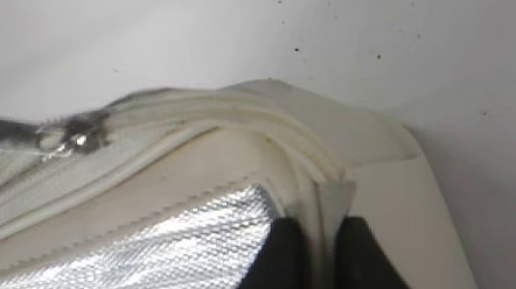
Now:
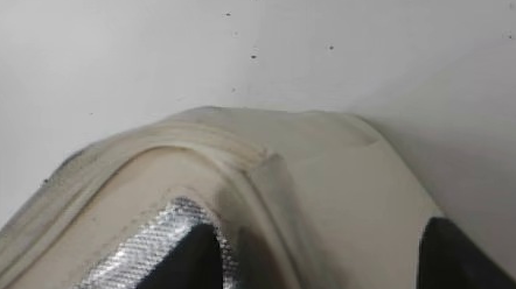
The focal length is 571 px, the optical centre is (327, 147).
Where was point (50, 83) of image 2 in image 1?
[63, 29]
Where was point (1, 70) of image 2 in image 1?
[12, 6]
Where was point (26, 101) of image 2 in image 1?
[32, 43]
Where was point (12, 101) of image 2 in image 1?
[17, 40]
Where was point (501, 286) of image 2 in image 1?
on the gripper
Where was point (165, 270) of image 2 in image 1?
on the gripper
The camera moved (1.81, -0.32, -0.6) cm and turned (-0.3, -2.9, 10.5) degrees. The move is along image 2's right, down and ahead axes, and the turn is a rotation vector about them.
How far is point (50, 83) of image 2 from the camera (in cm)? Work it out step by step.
In image 1: (63, 29)
Lens distortion: small
Corrected for the turn = (63, 29) rotated by (0.3, 2.9, -10.5) degrees = (80, 75)
Disparity in x = 80 - 50 = 30 px
Pixels from centre = 80 - 327 = -247 px
Depth = (focal length × move right - pixels from centre × move ahead) / disparity = (571 × 1.81 - (-247) × (-0.6)) / 30 = (1033.51 - 148.2) / 30 = 885.31 / 30 = 29.5 cm
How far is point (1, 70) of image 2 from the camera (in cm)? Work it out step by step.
In image 1: (12, 6)
Lens distortion: small
Corrected for the turn = (12, 6) rotated by (0.3, 2.9, -10.5) degrees = (28, 62)
Disparity in x = 28 - 1 = 27 px
Pixels from centre = 28 - 327 = -299 px
Depth = (focal length × move right - pixels from centre × move ahead) / disparity = (571 × 1.81 - (-299) × (-0.6)) / 27 = (1033.51 - 179.4) / 27 = 854.11 / 27 = 31.6 cm
